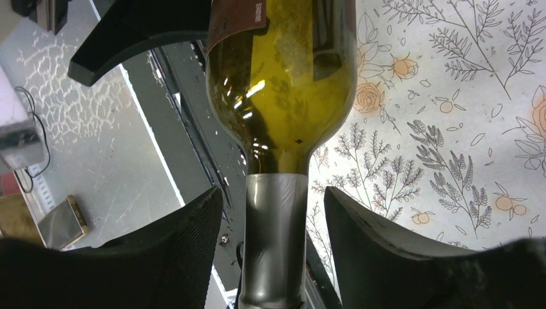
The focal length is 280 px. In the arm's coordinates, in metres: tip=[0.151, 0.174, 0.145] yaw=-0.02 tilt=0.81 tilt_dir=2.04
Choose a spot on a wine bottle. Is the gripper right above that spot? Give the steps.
Wine bottle: at (281, 60)
Where the gripper would land: (341, 152)
Gap right in the picture: about 0.017 m (as if seen from straight overhead; perspective puts the point's pixel left of the landing spot)
Gap up in the picture: about 0.062 m
Picture right, in the arm's axes = (cos(yaw), sin(yaw)) = (cos(-0.02), sin(-0.02)) = (1.000, -0.020)
Picture up, in the arm's axes = (-sin(yaw), cos(yaw)) = (0.020, 1.000)
Move = gap right * picture right + gap up * picture up = 0.017 * (1.000, -0.020) + 0.062 * (0.020, 1.000) = (0.018, 0.062) m
Target = tip + move = (0.151, 0.174) + (0.018, 0.062) = (0.169, 0.236) m
Length of the move = sqrt(0.018^2 + 0.062^2) = 0.065 m
Lined up (within 0.02 m)? 0.065 >= 0.02, so no
